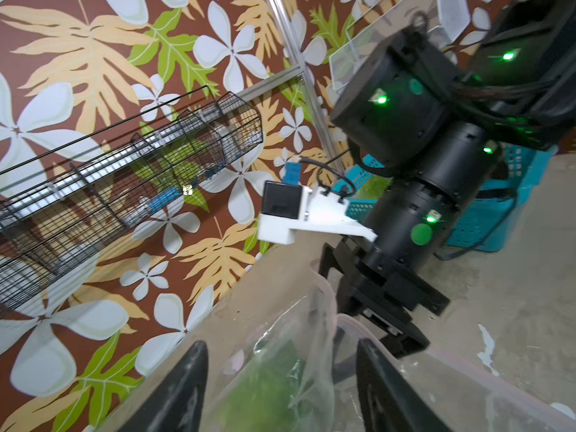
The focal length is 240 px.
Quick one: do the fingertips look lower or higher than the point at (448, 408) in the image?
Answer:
Higher
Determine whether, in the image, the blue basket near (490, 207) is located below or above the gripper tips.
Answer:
Above
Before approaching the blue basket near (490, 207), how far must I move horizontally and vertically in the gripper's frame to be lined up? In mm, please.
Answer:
Right 283 mm; down 55 mm
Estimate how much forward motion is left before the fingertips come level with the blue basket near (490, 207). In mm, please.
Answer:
236 mm
